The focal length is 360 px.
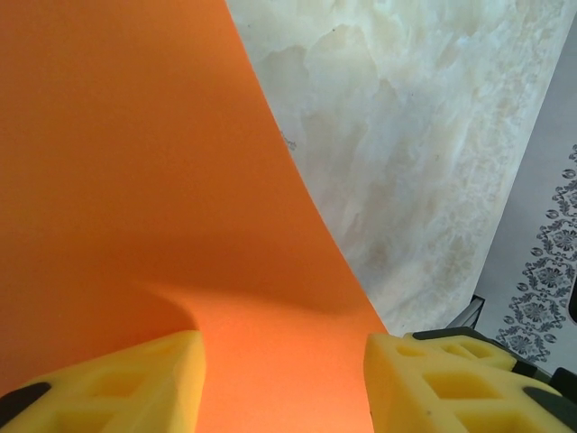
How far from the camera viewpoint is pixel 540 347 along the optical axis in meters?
0.545

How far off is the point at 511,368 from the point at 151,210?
0.135 metres

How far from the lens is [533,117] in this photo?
0.408m

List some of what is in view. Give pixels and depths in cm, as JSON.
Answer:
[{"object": "orange paper", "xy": [135, 162], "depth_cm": 8.0}]

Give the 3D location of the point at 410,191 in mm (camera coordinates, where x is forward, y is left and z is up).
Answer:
(221, -80, 17)

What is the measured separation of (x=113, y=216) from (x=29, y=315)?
26 millimetres

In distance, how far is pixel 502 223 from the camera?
1.802ft

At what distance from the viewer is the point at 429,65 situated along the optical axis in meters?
0.185

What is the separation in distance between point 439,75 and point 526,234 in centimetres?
45.2

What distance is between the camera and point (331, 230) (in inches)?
6.62

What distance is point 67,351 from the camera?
0.257ft

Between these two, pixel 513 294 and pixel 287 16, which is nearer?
pixel 287 16

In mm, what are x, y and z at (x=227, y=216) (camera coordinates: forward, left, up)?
(96, 15, 1)

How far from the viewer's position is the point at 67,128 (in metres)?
0.071

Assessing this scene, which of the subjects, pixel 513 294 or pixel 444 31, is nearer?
pixel 444 31

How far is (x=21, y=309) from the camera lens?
73 mm

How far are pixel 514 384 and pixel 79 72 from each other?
0.104 metres

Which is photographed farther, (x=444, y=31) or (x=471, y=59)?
(x=471, y=59)
